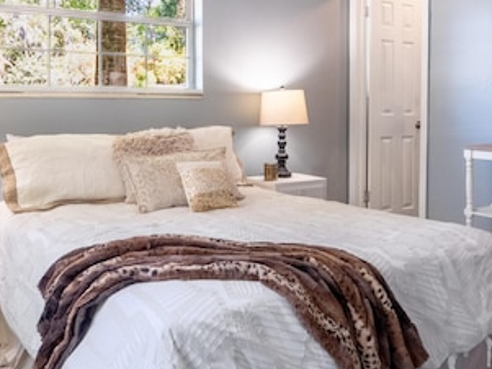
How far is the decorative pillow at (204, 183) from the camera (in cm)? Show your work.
Edges: (182, 186), (237, 186)
Actual size ≈ 27.5 cm
Apparent size = 237 - 182 = 55 px
Focal length ≈ 560 px
Distance from the camera = focal length × actual size / apparent size = 560 × 27.5 / 55 = 280.0 cm
